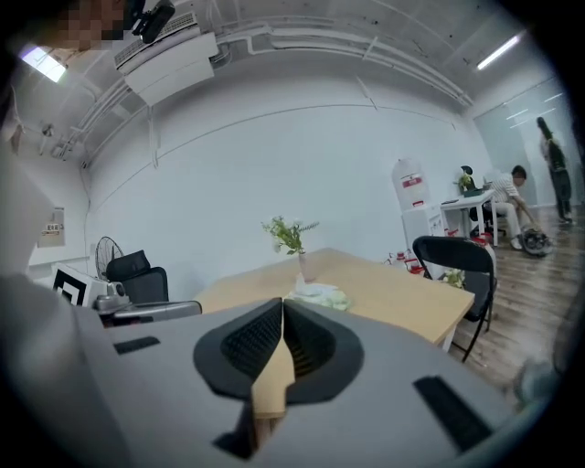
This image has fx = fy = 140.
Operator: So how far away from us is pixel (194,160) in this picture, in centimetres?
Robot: 104.5 cm
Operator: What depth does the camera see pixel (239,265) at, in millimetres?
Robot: 1084 mm
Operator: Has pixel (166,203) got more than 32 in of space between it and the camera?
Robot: yes
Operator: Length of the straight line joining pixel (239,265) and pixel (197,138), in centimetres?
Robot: 127.9 cm
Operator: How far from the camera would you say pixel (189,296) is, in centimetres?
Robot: 105.9 cm
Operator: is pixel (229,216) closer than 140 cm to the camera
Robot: yes
